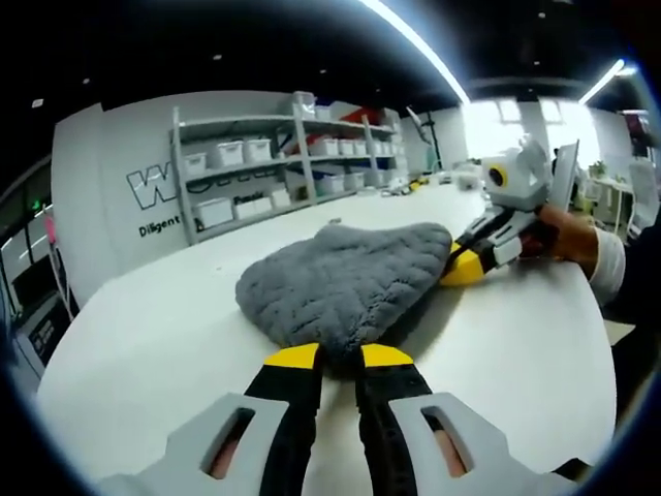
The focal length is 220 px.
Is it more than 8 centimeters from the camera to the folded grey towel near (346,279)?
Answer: Yes.
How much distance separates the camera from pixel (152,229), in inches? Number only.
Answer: 71.7
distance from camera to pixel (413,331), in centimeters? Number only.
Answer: 16.7
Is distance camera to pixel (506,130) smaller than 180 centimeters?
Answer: No.
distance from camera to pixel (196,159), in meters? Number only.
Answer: 1.773
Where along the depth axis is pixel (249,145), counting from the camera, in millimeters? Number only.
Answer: 2001
